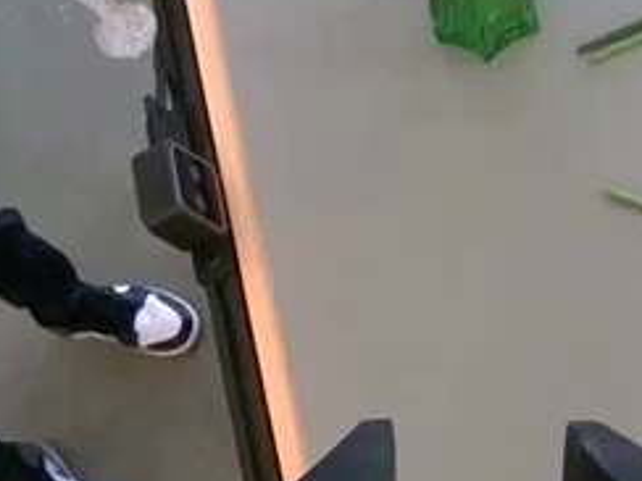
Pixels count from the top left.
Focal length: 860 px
Query: which one closer to camera, the point at (80, 240) or the point at (393, 185)?
Result: point at (393, 185)
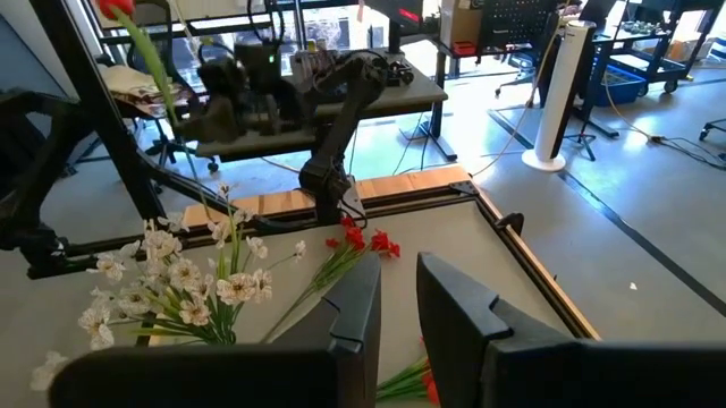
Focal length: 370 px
Query: which one closer to camera, the point at (707, 92) or the point at (514, 207)?
Result: point at (514, 207)
